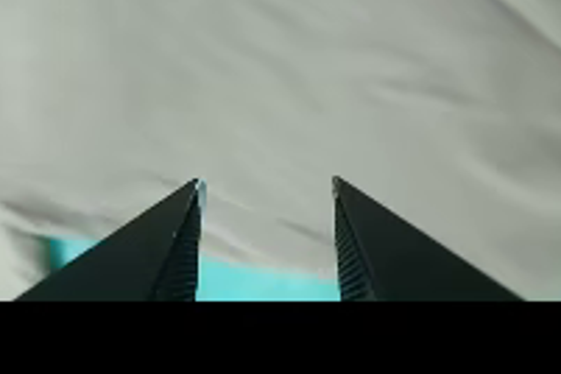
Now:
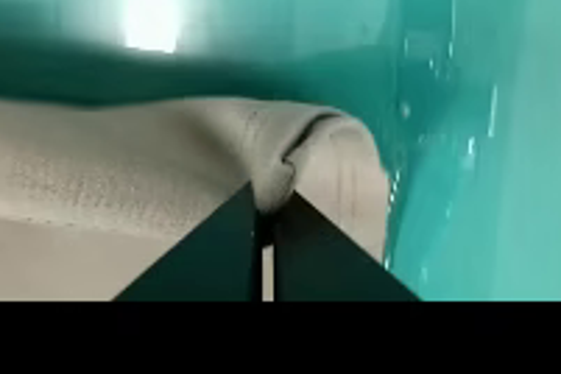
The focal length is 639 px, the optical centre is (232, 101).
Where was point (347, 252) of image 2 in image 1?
on the gripper
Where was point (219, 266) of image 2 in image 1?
on the gripper
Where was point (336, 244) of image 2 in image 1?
on the gripper
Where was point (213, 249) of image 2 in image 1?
on the gripper
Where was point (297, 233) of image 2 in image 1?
on the gripper
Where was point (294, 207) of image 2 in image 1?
on the gripper
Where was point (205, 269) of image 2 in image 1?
on the gripper
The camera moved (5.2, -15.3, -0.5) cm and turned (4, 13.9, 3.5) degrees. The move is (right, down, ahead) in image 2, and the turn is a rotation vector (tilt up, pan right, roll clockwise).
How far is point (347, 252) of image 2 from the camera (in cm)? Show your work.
Match in image 1: it moves with the camera, so can't triangulate
Depth by eye ≈ 12.0 cm
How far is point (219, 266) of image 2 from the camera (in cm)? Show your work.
Match in image 1: it moves with the camera, so can't triangulate
Depth by eye ≈ 11.6 cm
